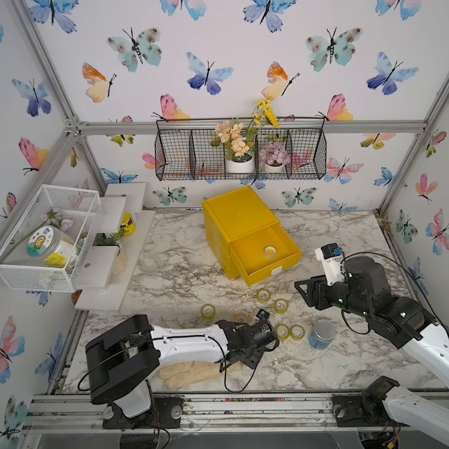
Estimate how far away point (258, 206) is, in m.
0.95
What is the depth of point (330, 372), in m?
0.83
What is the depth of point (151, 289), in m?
0.99
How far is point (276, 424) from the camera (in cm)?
74.3
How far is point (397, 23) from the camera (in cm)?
74.7
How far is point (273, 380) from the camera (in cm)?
81.1
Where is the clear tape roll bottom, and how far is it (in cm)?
(270, 251), 90.0 cm
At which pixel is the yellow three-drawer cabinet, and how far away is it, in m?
(247, 238), 0.855 m
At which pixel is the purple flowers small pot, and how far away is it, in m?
(273, 155), 0.892 m
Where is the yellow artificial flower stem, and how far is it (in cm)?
(263, 109), 83.0 cm
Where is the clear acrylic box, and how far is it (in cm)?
(43, 250), 63.2 cm
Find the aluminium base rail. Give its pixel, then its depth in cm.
(68, 412), 76.6 cm
